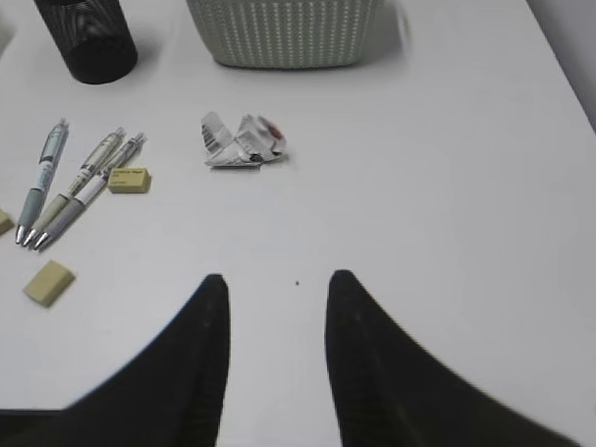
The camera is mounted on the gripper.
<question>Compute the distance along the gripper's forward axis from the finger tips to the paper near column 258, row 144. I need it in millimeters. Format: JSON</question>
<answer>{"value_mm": 315}</answer>
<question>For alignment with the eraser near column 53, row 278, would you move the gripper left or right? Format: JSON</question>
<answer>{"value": "left"}</answer>
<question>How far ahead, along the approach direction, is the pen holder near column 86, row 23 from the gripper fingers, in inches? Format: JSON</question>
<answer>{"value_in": 15.8}</answer>
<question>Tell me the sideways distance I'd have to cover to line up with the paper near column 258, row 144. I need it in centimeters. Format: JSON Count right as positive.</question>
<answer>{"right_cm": -1.2}</answer>
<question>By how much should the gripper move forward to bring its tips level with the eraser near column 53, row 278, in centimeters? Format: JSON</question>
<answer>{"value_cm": 21.9}</answer>
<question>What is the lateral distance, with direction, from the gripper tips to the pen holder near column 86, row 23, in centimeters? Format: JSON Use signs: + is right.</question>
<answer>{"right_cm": -17.5}</answer>
